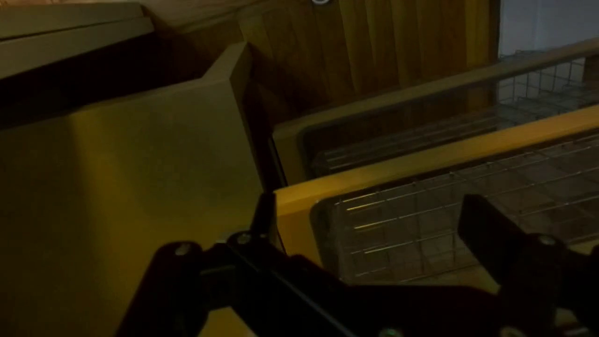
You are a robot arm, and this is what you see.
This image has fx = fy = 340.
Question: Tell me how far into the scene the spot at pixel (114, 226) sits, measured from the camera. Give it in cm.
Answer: About 56.2cm

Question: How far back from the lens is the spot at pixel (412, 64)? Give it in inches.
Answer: About 37.2in

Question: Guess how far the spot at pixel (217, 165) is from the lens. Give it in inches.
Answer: About 20.8in

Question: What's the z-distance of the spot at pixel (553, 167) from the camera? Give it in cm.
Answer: About 37.6cm

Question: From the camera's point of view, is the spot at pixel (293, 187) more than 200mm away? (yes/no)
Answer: Yes

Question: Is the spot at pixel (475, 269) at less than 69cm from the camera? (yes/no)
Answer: Yes

